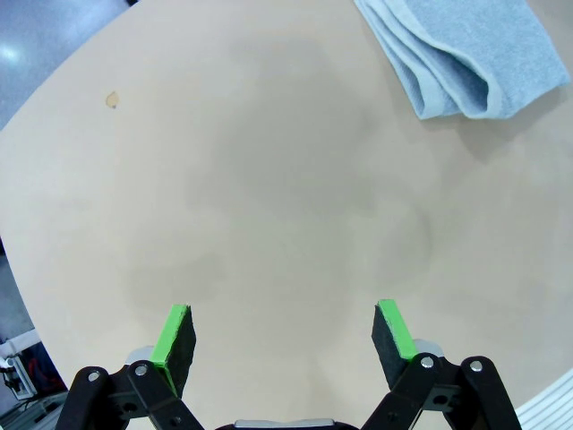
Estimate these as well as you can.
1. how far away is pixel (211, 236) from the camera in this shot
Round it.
Approximately 28 centimetres.
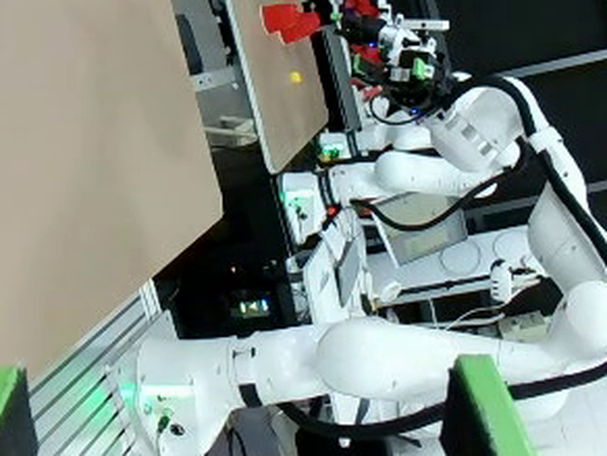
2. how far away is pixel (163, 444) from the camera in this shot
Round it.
Approximately 111 centimetres.
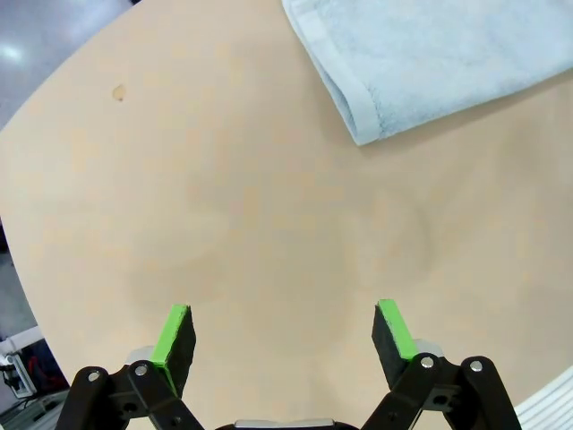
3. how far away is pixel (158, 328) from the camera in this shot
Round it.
Approximately 29 centimetres.
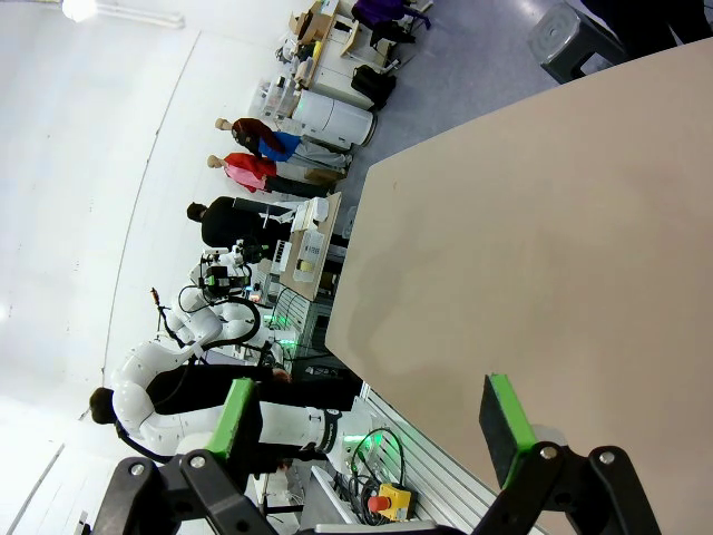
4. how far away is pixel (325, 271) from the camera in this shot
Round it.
Approximately 221 centimetres.
